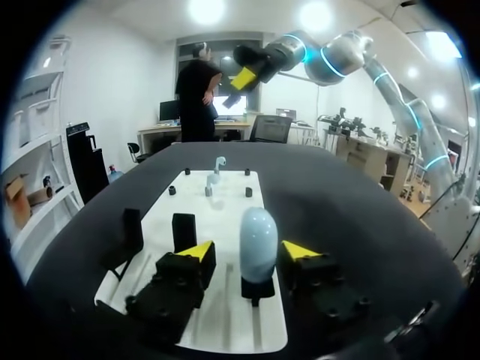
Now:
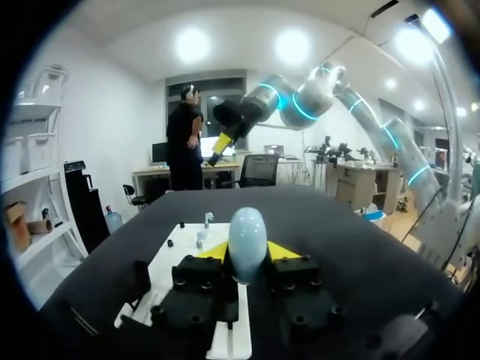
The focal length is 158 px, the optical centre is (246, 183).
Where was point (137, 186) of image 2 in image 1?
[142, 144]
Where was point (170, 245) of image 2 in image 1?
[172, 193]
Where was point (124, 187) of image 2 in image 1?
[129, 145]
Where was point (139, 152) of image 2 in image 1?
[146, 112]
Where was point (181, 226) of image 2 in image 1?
[187, 173]
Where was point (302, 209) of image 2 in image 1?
[322, 168]
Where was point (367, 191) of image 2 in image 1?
[376, 170]
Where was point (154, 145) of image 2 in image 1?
[161, 104]
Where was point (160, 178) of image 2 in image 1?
[166, 136]
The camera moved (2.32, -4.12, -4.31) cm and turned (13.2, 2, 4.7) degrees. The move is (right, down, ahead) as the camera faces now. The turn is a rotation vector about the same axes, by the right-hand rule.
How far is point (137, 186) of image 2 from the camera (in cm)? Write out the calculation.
Same point in image 1: (142, 144)
Lens distortion: too large to triangulate
Estimated depth ≈ 204.8 cm
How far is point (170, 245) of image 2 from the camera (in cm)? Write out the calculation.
Same point in image 1: (172, 193)
Lens distortion: too large to triangulate
Estimated depth ≈ 25.5 cm
